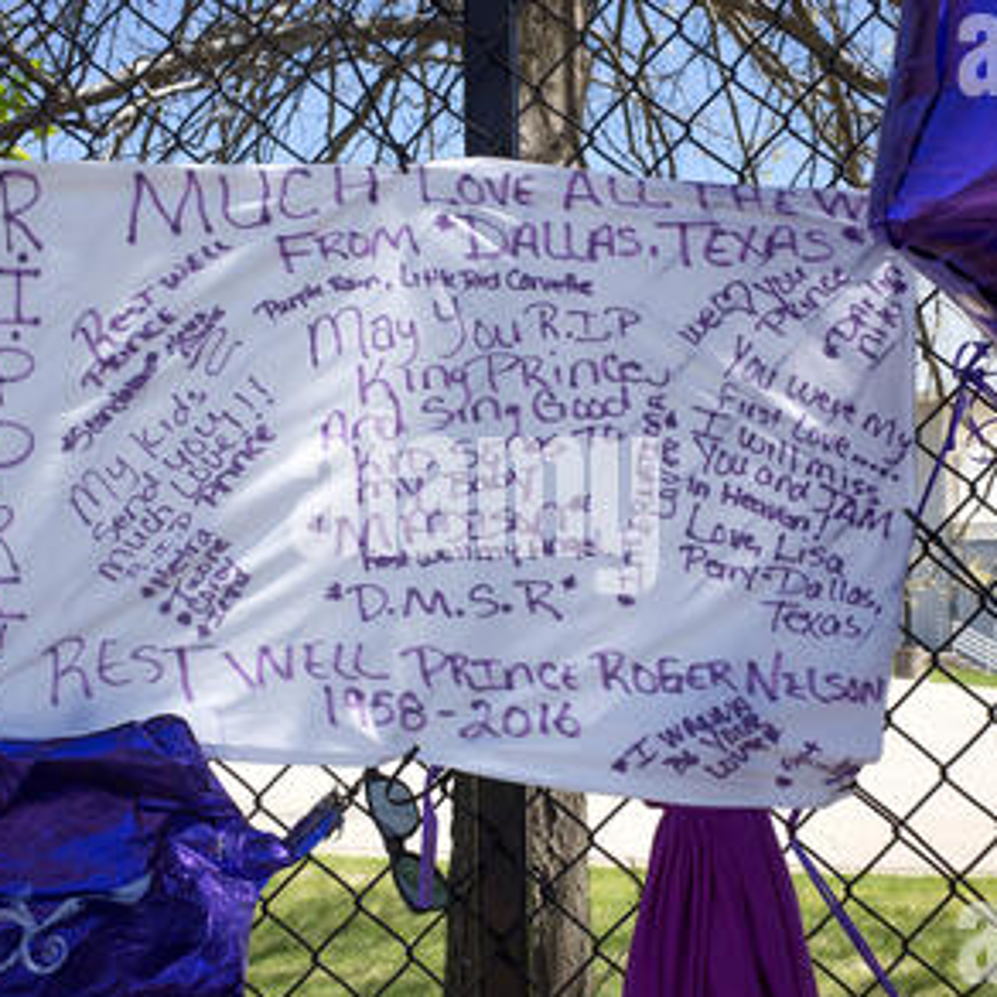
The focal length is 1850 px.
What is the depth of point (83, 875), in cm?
148.3
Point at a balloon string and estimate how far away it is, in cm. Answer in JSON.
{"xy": [845, 916], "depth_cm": 156.8}
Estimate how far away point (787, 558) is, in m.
1.600
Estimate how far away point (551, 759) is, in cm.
156.8
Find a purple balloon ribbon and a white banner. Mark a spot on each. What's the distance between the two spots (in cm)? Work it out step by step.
Purple balloon ribbon: pixel (428, 838), depth: about 156.9 cm
White banner: pixel (435, 469), depth: about 158.8 cm
Offset across the image: about 31.3 cm
Depth offset = 158.8 - 156.9 = 1.9 cm
Distance = sqrt(offset across the image^2 + depth offset^2) = sqrt(31.3^2 + 1.9^2) = 31.4 cm
